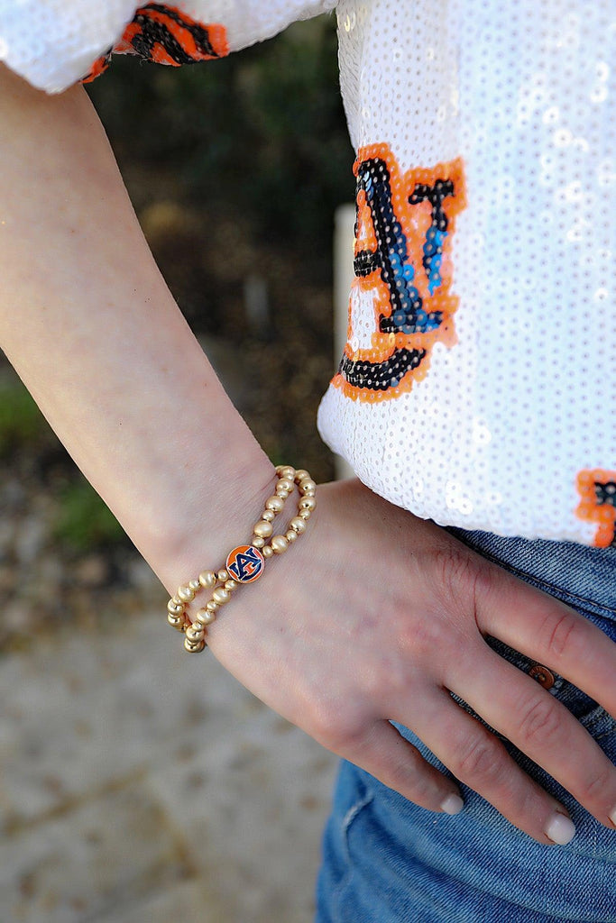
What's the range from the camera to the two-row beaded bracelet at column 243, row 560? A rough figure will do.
approximately 42 cm
